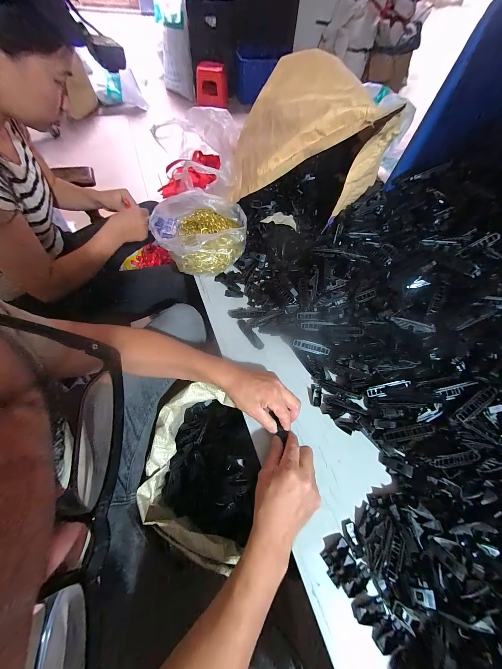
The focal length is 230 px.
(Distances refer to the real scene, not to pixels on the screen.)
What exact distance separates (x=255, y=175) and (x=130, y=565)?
2.666ft

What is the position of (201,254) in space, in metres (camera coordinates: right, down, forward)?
(-0.117, -0.188, 0.542)

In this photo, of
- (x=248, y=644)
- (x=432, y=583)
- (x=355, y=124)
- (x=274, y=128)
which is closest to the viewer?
(x=248, y=644)

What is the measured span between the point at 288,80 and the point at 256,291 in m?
0.54

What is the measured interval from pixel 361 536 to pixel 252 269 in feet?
1.80

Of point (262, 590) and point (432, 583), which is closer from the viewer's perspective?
point (262, 590)

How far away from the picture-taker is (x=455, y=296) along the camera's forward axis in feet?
1.38

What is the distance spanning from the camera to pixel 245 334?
497 mm

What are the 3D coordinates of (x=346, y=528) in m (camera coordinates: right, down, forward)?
(0.145, 0.294, 0.349)

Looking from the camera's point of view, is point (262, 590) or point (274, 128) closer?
point (262, 590)

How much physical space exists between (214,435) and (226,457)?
5.6cm

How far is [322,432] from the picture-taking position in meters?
0.42

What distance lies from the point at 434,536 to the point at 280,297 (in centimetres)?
46.8

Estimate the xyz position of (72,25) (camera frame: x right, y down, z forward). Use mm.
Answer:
(-291, -503, 375)

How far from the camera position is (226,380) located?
0.39 m

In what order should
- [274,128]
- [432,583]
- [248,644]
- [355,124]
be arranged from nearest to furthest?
[248,644], [432,583], [355,124], [274,128]

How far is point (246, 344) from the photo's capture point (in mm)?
486

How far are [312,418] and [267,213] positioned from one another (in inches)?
20.50

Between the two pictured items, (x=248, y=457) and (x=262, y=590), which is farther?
(x=248, y=457)

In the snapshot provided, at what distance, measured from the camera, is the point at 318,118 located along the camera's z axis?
1.498 feet

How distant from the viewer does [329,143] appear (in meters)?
0.46

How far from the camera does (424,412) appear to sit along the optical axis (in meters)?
0.39

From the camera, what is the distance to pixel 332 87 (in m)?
0.56
